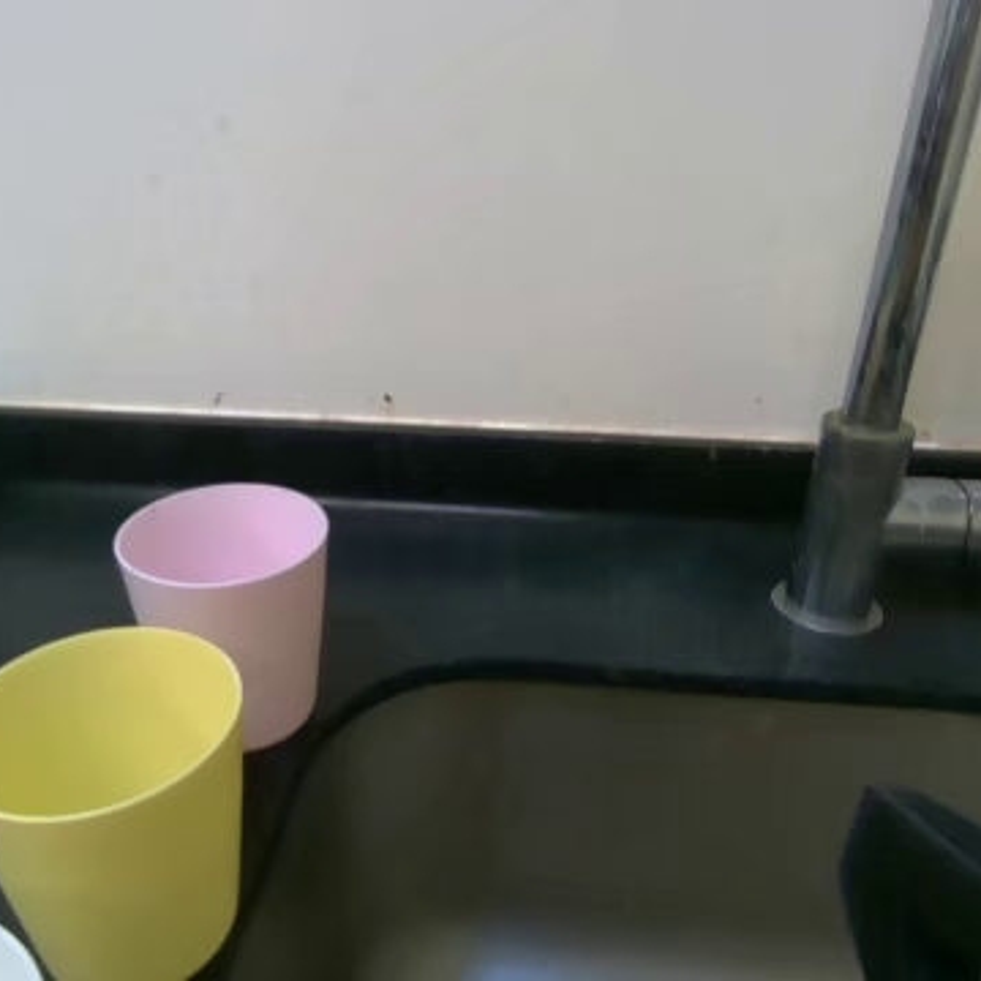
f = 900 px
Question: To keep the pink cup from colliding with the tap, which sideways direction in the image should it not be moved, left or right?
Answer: right

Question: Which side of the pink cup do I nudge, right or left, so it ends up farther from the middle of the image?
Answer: right

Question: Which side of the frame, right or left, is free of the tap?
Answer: left

